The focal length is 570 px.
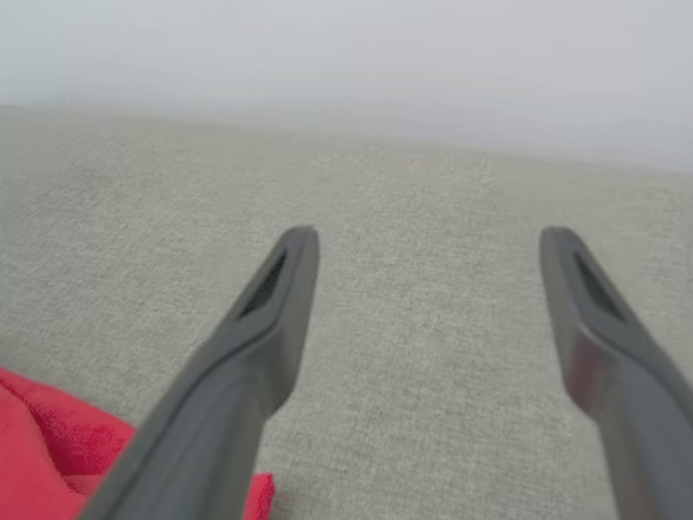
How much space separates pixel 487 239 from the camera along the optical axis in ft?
1.094

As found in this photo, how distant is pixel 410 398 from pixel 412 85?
0.401 m

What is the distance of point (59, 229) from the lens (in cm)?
39.4

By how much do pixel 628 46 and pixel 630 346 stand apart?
19.52 inches

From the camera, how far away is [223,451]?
7.4cm

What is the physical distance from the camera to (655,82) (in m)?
0.481

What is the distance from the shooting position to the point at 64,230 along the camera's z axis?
1.291 ft

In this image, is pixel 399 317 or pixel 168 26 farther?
pixel 168 26

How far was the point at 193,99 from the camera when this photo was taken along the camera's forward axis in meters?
0.690

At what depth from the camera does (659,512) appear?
5.9 centimetres

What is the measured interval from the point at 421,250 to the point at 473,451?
0.418 ft

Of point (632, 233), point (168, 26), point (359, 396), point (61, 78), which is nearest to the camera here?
point (359, 396)

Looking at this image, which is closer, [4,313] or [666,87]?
[4,313]

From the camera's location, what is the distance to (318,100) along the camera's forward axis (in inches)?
24.71

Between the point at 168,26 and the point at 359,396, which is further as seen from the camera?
the point at 168,26

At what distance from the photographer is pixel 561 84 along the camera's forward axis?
51.4 cm

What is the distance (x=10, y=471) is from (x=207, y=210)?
0.635 ft

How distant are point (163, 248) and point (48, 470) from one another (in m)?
0.154

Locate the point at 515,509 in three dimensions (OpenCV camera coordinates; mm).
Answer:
(66, 97, 219)

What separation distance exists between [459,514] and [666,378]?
17.3 centimetres

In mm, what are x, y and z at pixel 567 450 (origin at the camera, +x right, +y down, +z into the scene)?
(92, 80, 232)

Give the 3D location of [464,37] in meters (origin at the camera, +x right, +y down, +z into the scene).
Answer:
(0.113, -0.217, 0.520)

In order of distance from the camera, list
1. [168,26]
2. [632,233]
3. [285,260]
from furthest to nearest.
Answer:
[168,26] → [632,233] → [285,260]
